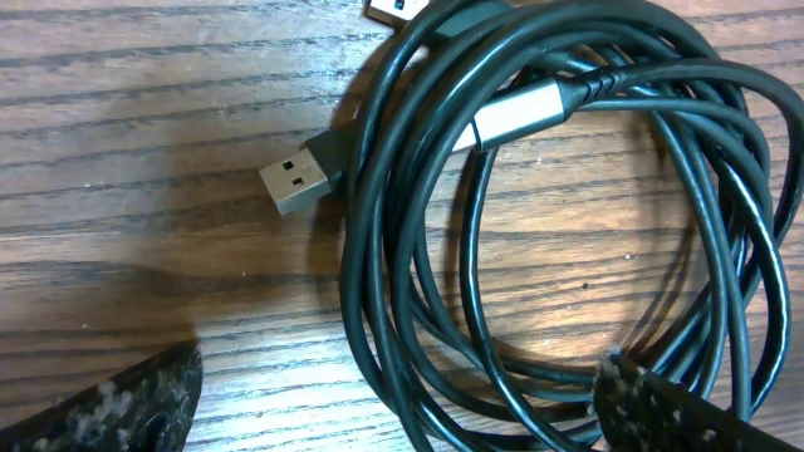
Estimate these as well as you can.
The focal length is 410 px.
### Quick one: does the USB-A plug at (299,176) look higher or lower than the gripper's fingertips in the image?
The USB-A plug at (299,176) is higher in the image.

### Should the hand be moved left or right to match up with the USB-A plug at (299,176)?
The USB-A plug at (299,176)? left.

